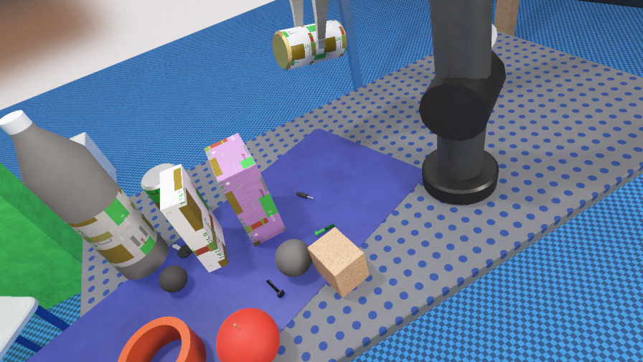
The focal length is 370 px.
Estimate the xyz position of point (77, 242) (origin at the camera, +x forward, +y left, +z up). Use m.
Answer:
(1.860, 1.238, -0.312)

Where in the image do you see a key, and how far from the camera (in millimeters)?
[182,251], 653 millimeters

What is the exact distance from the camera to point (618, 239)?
145.6 centimetres

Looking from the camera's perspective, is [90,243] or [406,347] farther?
[406,347]

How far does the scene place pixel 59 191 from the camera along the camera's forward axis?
490 millimetres

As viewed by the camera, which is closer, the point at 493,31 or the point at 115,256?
the point at 115,256

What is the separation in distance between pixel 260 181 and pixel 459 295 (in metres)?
1.174

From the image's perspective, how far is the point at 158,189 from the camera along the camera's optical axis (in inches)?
24.04

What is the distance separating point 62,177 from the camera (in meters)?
0.483

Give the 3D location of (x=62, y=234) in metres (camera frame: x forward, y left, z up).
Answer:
(1.754, 1.243, -0.256)

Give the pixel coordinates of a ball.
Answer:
[293,258]

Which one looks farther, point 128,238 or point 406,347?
point 406,347

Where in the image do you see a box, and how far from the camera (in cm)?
[192,217], 52.9 cm

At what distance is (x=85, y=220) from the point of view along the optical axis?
0.529 m

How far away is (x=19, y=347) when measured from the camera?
1.718 meters

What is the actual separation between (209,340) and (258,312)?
0.372 ft

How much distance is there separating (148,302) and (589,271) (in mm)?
1530

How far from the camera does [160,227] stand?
2.356 ft

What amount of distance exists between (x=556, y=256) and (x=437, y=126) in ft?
4.198

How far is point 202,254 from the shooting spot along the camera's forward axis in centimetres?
57.9
